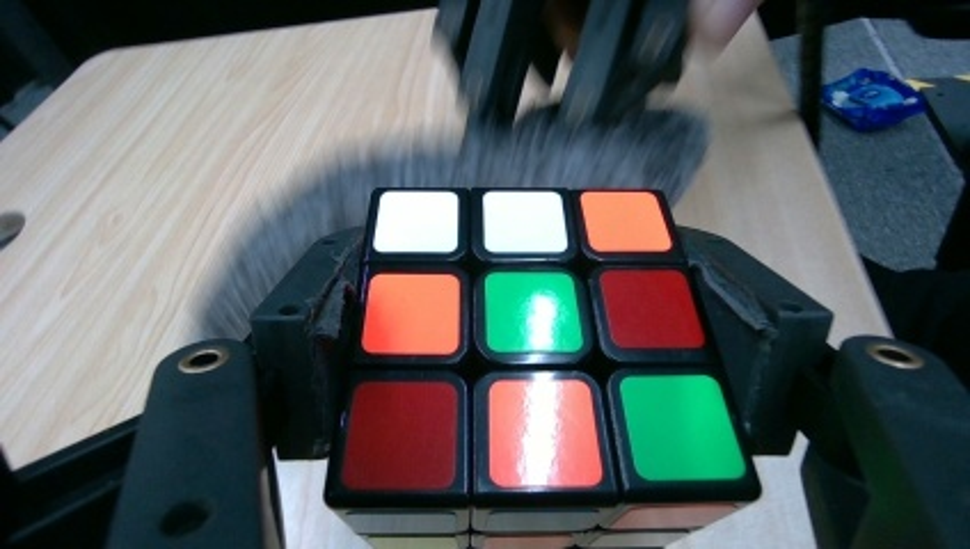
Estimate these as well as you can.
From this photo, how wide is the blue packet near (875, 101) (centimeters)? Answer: 16.4
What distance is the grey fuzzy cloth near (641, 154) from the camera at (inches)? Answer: 5.3
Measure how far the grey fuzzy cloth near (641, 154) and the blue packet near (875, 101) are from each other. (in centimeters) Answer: 134.2
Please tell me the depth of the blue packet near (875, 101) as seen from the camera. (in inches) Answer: 44.0
